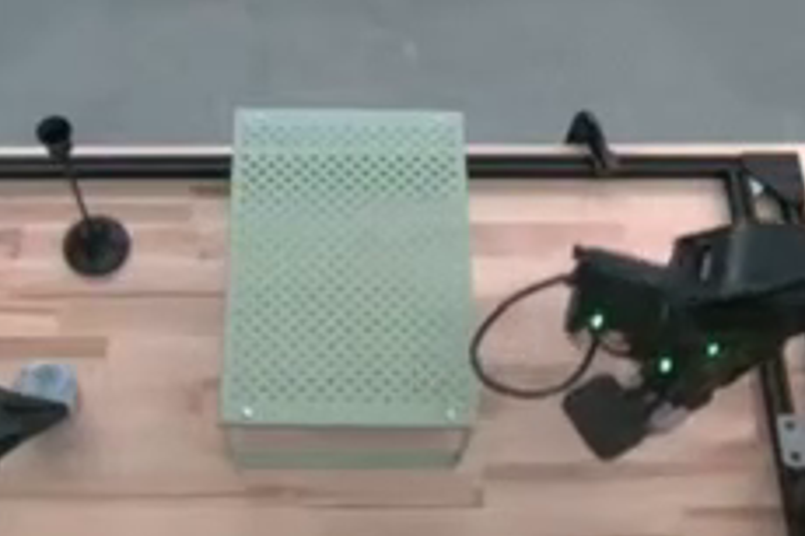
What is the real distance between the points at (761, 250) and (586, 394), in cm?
20.0
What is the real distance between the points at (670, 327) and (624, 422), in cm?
13.0
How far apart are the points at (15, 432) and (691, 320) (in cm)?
51.0
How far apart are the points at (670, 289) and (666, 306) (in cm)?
1.4
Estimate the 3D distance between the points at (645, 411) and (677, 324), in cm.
14.7
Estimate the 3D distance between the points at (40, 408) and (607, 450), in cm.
44.8
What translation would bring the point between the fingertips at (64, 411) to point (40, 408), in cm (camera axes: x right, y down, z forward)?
-1.8, -0.3, -0.8
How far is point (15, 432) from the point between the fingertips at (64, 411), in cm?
4.2
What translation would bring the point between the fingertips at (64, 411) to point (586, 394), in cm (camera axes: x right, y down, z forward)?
41.5, -1.5, -1.0
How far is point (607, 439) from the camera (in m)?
0.868
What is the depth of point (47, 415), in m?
0.885
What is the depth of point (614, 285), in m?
0.797
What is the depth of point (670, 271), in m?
0.794
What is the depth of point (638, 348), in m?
0.880
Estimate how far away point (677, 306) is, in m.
0.772
